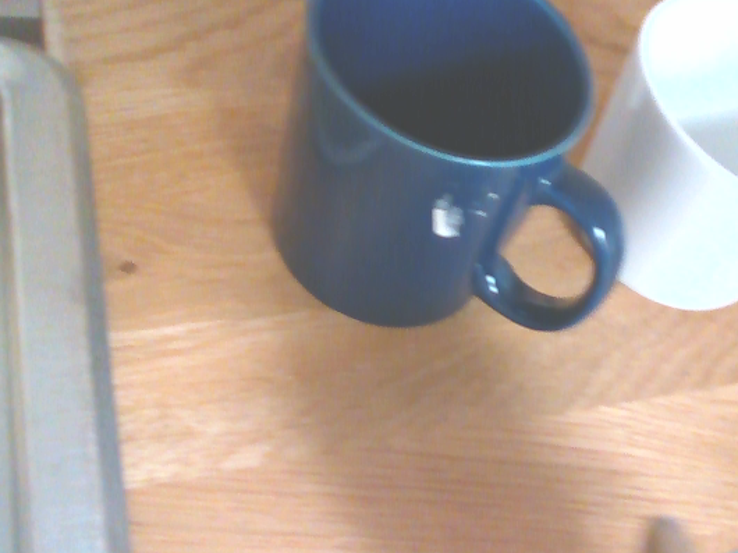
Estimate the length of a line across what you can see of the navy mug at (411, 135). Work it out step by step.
Actual size ~ 9.0 cm
Endpoints: (289, 133), (576, 140)
Size in the image = sqrt((576 - 289)**2 + (140 - 133)**2) = 287 px
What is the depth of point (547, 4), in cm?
28.0
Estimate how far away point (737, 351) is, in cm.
35.9
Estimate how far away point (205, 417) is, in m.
0.28
